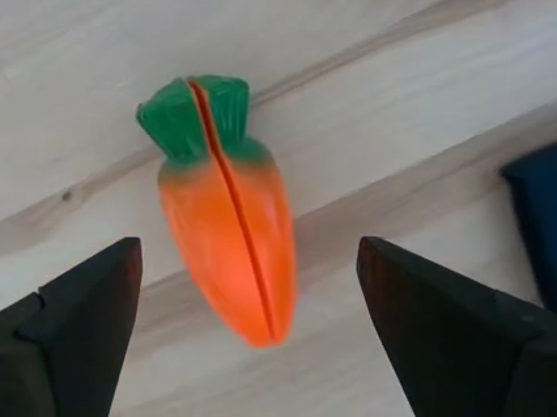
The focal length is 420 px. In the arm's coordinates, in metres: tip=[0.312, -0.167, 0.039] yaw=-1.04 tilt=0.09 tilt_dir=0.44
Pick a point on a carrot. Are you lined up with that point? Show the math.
Carrot: pixel (220, 182)
Where the gripper would land: (251, 240)
Gap right in the picture ≈ -0.010 m
Gap up in the picture ≈ 0.017 m
Picture right, in the arm's axes = (cos(yaw), sin(yaw)) = (cos(-1.04), sin(-1.04)) = (0.506, -0.862)
Picture up, in the arm's axes = (-sin(yaw), cos(yaw)) = (0.862, 0.506)
Move = gap right × picture right + gap up × picture up = -0.010 × (0.506, -0.862) + 0.017 × (0.862, 0.506) = (0.010, 0.017) m
Target = tip + move = (0.312, -0.167) + (0.010, 0.017) = (0.322, -0.150) m
Distance to move = √(0.010² + 0.017²) = 0.01972 m
Lined up (within 0.02 m)? 0.01972 < 0.02, so yes
